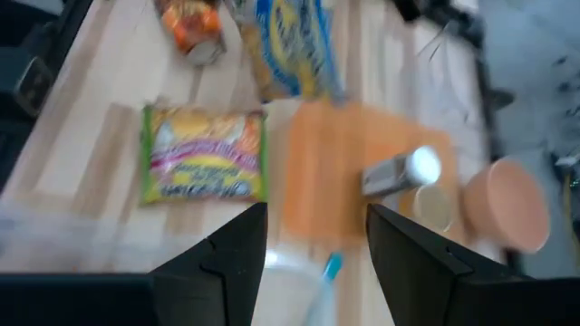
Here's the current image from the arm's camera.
Question: Distance from camera: which is greater, the point at [552, 106] or the point at [133, 158]?
Answer: point at [552, 106]

Question: Distance from camera: which is greater, the point at [49, 173] or the point at [115, 71]?
Answer: point at [115, 71]

Question: Is the camera closer to the point at [274, 179] than to the point at [484, 225]? Reply YES or NO.
Answer: YES

Question: What's the camera depth reading for the point at [352, 207]? (Unit: centimetres)
Answer: 42.8

Question: Not the pixel distance, the real one: how far is the point at [133, 158] from the point at [274, 179]? (Unit: centimetres)
Answer: 16.7

